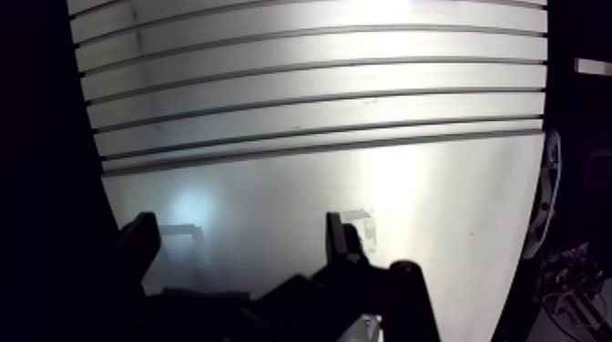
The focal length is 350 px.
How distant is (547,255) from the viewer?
1.836 m

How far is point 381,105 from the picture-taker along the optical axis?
51.1 cm

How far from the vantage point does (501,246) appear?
2.045 ft

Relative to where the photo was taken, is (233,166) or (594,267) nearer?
(233,166)

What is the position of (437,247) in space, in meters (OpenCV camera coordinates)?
(0.255, 0.127, 0.616)

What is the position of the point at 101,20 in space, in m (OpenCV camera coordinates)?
(-0.311, -0.248, 0.434)

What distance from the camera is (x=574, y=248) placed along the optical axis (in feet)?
5.867

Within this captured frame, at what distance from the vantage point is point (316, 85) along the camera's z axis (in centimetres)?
49.6

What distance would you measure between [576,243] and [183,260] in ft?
7.985

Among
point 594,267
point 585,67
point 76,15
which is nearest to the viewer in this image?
point 76,15

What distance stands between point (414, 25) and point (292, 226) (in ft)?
1.240

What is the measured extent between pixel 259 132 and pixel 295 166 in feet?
0.252

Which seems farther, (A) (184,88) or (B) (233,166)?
(B) (233,166)

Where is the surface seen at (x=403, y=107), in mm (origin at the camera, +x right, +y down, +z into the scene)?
(156, -112, 513)

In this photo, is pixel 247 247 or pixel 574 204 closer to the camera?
pixel 247 247

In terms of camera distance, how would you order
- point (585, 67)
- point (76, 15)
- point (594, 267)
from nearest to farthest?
point (76, 15) < point (585, 67) < point (594, 267)

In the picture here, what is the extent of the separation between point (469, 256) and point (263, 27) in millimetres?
564

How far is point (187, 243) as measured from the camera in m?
0.587

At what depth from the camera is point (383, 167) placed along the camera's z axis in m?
0.544

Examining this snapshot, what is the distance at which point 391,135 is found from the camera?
53.3cm

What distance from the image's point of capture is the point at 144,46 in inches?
18.02

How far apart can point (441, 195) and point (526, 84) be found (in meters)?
0.253

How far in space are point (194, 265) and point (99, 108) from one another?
1.068 ft
